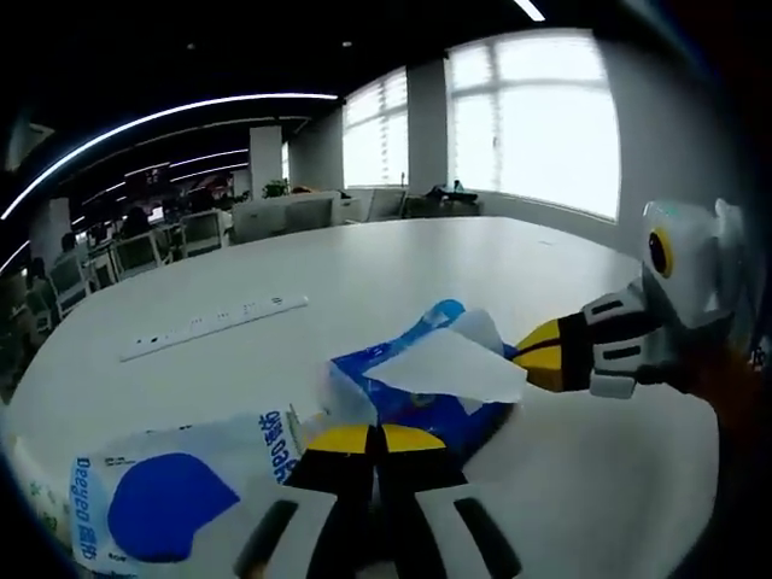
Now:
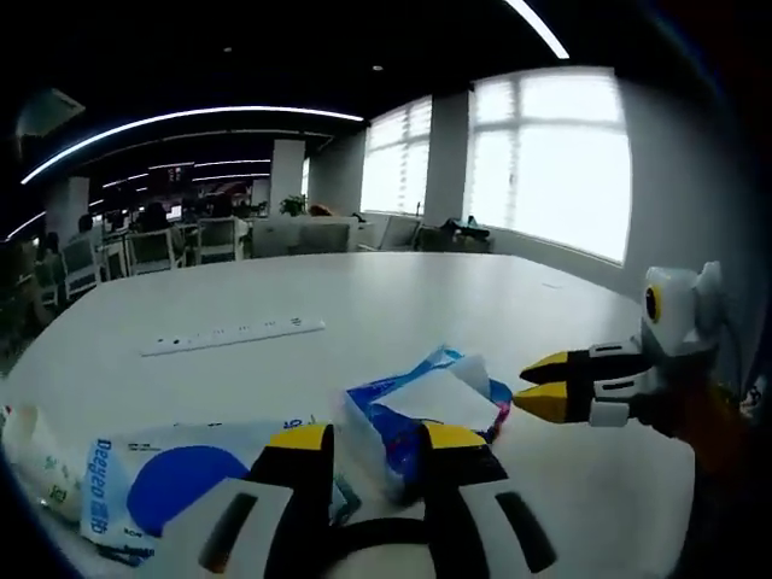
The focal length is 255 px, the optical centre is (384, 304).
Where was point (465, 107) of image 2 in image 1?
[441, 75]
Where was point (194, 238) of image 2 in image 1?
[179, 236]
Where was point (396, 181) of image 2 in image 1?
[377, 154]
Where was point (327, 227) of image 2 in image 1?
[309, 203]
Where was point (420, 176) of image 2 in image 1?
[401, 147]
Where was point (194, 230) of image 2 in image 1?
[178, 229]
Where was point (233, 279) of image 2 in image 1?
[216, 267]
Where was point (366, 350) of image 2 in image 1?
[354, 322]
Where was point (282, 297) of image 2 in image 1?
[264, 278]
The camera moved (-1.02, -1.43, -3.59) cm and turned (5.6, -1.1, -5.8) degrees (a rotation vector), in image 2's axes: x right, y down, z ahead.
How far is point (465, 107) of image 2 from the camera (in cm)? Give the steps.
In image 1: (441, 75)
Lens distortion: too large to triangulate
Estimated depth ≈ 199.2 cm
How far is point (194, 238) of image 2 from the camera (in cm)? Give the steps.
In image 1: (179, 236)
Lens distortion: too large to triangulate
Estimated depth ≈ 180.9 cm
